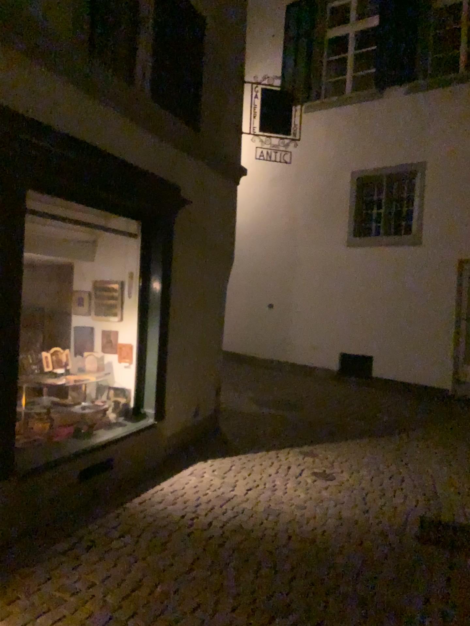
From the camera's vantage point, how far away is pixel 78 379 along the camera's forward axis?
4.55 m

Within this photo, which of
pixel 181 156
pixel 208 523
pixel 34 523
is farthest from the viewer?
pixel 181 156

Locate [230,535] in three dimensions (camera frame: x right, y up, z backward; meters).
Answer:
(-0.03, -1.48, -3.40)

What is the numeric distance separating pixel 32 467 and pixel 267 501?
5.73 ft

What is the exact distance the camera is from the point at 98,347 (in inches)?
185

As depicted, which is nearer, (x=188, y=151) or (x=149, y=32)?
(x=149, y=32)

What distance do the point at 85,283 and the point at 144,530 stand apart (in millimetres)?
2259

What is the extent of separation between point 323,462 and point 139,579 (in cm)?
256

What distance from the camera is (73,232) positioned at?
4.45 meters

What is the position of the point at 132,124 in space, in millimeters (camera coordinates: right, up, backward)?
(-778, 1388, -4016)

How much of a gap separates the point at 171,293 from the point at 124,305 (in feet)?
1.40

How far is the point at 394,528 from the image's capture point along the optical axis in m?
3.73

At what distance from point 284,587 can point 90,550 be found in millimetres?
1117

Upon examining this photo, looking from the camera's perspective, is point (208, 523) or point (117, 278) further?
point (117, 278)

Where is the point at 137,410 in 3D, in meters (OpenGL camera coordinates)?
(-0.85, -0.91, -4.58)

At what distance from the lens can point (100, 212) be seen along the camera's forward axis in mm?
4074

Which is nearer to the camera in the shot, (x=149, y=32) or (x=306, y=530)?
(x=306, y=530)

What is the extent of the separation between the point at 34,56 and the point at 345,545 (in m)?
3.55

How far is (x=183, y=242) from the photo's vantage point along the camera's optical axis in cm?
484

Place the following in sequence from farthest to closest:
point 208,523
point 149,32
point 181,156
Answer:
1. point 181,156
2. point 149,32
3. point 208,523

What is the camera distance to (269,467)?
4.74 m

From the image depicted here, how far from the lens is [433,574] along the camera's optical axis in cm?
316

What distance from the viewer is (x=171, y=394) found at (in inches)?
191
